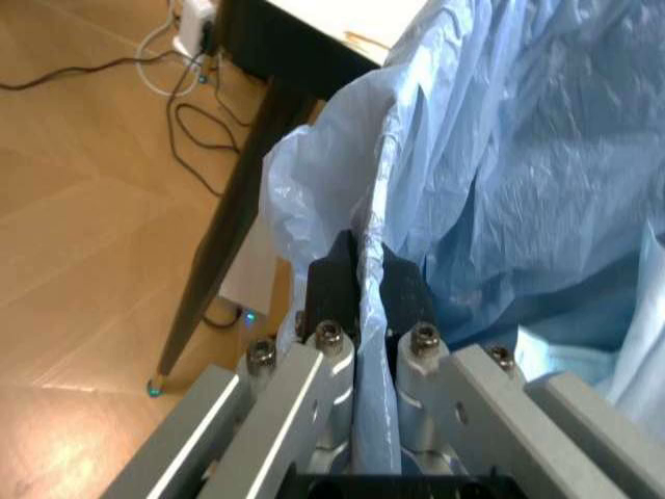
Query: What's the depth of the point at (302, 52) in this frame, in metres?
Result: 0.205 m
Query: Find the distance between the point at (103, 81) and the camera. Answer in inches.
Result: 37.8 in
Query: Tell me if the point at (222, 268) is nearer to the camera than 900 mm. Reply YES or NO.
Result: YES
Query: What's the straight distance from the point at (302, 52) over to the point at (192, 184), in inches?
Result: 34.5 in
